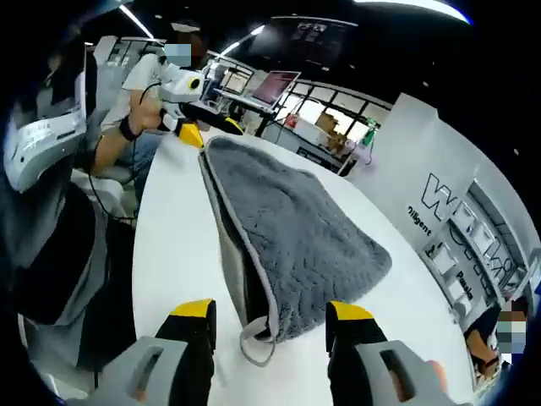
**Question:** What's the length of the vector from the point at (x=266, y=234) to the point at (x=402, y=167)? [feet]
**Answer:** 10

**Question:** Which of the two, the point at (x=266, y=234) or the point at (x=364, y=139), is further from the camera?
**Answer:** point at (x=364, y=139)

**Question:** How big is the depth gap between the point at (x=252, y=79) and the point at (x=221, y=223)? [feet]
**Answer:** 14

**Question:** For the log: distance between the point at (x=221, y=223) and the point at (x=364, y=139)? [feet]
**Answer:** 9

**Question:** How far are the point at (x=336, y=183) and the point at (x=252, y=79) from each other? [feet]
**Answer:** 19

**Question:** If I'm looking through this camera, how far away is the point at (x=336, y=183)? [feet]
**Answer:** 3

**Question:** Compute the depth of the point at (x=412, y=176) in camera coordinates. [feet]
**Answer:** 7

